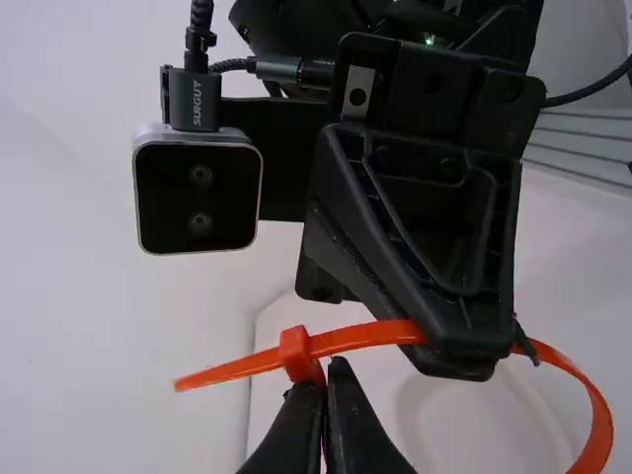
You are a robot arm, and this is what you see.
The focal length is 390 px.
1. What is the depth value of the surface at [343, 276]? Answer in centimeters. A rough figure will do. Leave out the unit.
11
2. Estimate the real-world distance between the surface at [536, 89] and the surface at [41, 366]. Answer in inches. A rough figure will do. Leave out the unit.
22
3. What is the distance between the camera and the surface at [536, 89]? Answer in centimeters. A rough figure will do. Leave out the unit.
12
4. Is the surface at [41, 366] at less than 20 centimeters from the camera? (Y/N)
N
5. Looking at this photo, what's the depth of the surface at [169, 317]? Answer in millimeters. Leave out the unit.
721
